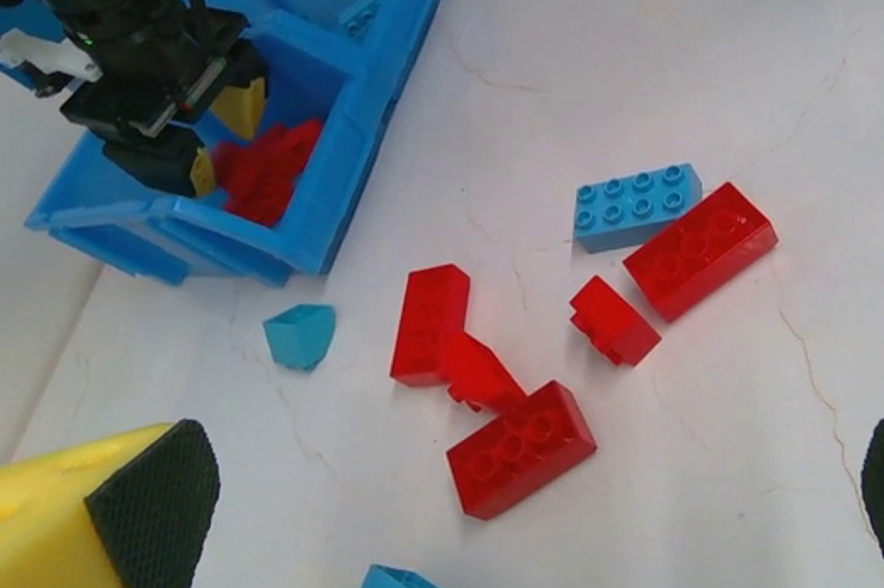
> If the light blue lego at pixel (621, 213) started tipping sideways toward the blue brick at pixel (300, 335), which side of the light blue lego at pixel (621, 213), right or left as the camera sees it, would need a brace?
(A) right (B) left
(B) left
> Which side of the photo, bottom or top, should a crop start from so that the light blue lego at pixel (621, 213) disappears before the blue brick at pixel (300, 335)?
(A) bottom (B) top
(B) top
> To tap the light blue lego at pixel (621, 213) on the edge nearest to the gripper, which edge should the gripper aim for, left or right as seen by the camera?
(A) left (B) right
(A) left
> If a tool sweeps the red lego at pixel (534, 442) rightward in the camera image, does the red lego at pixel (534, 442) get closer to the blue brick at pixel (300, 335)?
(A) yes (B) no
(B) no
